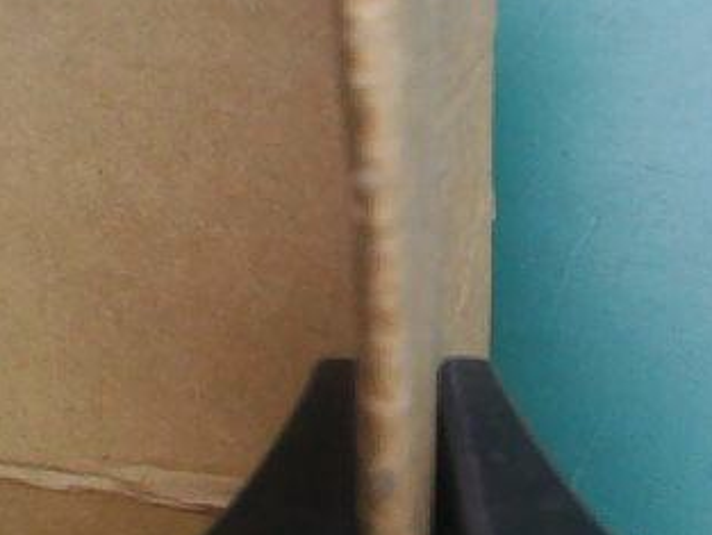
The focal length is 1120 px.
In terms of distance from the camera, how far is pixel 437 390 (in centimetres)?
11.1

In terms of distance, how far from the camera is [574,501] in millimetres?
92

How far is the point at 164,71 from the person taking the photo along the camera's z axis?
17.8 cm

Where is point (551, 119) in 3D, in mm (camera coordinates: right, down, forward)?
(53, -40, 299)

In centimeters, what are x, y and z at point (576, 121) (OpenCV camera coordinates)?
(5.9, -3.9, 29.7)

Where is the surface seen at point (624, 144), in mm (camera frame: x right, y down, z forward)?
(71, -32, 295)

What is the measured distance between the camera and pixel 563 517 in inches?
3.52

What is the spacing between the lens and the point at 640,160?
0.294m

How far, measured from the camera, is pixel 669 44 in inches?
11.54

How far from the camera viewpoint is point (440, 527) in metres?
0.100

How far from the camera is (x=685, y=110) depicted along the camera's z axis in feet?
0.957

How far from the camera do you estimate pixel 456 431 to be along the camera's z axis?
103 mm

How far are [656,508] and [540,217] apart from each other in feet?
0.257
